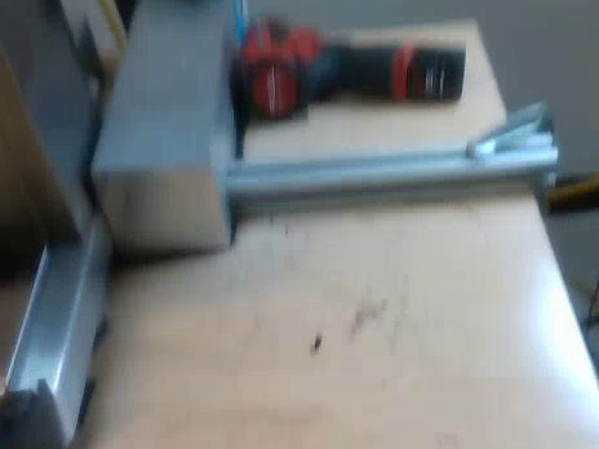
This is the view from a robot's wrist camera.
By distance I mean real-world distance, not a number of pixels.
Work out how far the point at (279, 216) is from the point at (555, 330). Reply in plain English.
The direct distance between the point at (279, 216) and the point at (555, 330) works out to 8.5 inches.
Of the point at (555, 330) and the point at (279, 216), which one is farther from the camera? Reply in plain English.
Checking the point at (279, 216) against the point at (555, 330), the farther from the camera turns out to be the point at (279, 216).
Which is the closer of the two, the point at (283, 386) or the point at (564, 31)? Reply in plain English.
Of the point at (283, 386) and the point at (564, 31), nearest the camera position is the point at (283, 386).
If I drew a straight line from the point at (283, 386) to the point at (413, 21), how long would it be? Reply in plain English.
The actual distance between the point at (283, 386) and the point at (413, 21) is close to 38.7 inches.
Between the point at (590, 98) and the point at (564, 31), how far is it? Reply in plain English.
The distance separating the point at (564, 31) and the point at (590, 98) is roughly 6.0 inches.
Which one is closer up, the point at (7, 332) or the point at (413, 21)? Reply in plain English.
Comparing how far the point at (7, 332) and the point at (413, 21) are from the camera, the nearer is the point at (7, 332).
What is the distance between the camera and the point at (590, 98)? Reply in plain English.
The depth at the point at (590, 98) is 56.1 inches.
